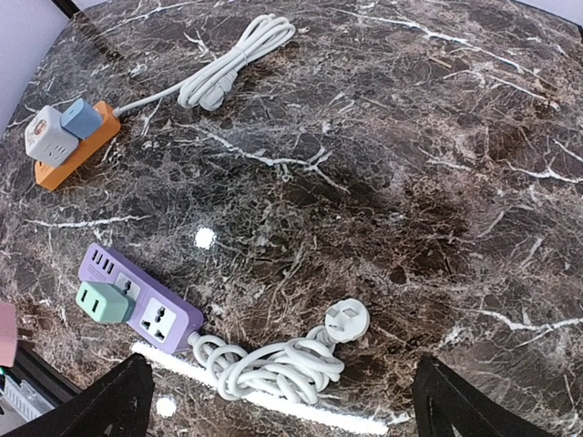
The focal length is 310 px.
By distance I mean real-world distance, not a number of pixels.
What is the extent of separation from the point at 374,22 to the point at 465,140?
205 mm

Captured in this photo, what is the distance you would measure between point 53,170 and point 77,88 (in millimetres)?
192

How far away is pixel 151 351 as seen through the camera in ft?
0.97

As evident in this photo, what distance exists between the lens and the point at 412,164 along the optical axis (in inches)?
11.51

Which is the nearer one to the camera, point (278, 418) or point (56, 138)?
point (278, 418)

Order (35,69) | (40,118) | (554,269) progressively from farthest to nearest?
(35,69), (40,118), (554,269)

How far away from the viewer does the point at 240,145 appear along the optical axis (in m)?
0.34

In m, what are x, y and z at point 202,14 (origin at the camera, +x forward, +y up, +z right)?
(0.424, 0.336, -0.131)

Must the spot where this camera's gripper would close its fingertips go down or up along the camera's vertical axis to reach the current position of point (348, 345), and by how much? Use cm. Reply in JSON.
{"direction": "down", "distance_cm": 6.1}

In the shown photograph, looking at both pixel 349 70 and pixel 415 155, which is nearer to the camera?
pixel 415 155

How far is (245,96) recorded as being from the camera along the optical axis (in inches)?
13.95

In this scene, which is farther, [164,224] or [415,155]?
[164,224]

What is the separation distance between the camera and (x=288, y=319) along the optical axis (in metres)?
0.28

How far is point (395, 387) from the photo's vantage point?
24.2 centimetres

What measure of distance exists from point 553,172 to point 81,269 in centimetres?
54.7

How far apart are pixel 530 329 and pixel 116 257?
435 millimetres

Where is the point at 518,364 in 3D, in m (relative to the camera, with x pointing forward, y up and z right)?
(0.218, -0.139, 0.227)

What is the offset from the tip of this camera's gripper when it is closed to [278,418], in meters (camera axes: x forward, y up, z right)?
(0.160, -0.135, -0.005)

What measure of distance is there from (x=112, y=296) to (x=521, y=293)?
39.0 cm

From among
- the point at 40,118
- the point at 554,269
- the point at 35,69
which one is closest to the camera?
the point at 554,269

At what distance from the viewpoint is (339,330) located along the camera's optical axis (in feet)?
0.74

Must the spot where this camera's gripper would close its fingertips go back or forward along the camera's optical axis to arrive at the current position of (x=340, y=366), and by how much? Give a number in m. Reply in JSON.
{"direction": "forward", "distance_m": 0.131}

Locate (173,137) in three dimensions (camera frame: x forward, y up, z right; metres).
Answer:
(0.361, 0.101, -0.135)

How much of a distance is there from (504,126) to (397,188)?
6.21 inches

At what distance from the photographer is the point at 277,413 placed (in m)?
0.26

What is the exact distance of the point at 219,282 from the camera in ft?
0.99

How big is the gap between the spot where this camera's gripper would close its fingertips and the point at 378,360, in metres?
0.19
